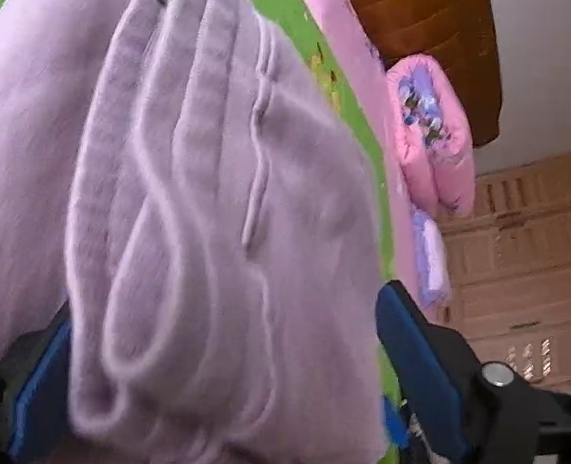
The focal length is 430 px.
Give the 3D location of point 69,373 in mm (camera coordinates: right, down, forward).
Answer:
(-47, 33, 84)

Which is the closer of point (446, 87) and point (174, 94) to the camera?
point (174, 94)

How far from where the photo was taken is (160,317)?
9.4cm

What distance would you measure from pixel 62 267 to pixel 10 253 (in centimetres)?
1.7

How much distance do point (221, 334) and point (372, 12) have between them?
5.679 ft

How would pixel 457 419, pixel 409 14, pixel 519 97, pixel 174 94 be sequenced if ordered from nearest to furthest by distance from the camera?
pixel 457 419, pixel 174 94, pixel 409 14, pixel 519 97

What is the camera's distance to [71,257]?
0.295 ft

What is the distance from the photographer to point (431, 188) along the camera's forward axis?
174.2cm

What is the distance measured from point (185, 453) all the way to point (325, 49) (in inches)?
20.22

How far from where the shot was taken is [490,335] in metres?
2.689

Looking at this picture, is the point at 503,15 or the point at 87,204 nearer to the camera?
the point at 87,204

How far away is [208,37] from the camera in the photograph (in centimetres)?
13.1

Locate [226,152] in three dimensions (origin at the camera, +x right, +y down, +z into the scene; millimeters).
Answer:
(-18, -25, 131)

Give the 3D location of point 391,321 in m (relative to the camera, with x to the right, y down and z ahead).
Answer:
(0.028, 0.023, 0.108)

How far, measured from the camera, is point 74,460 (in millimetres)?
97

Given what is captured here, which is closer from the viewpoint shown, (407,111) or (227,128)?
(227,128)

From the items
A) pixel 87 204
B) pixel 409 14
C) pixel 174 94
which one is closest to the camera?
pixel 87 204

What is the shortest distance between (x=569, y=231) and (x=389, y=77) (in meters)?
1.951

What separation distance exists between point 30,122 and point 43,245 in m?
0.033

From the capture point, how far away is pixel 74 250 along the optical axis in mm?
91

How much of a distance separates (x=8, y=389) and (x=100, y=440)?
0.095 ft

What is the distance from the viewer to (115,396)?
8.9 centimetres

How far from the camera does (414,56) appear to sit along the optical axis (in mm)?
1746
